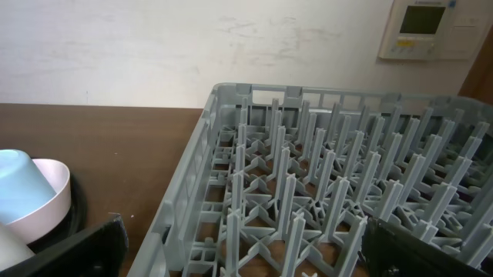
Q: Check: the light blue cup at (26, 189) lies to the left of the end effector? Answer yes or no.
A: Yes
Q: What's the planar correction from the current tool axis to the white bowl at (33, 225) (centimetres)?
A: Left 22.3 centimetres, then down 12.2 centimetres
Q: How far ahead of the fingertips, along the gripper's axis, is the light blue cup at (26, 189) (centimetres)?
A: Approx. 14.0 centimetres
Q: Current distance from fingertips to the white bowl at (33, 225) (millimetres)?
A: Approx. 284 millimetres
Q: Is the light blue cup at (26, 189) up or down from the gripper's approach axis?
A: Down
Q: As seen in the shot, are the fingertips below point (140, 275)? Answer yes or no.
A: No
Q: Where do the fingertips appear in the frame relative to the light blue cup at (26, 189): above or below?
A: Below
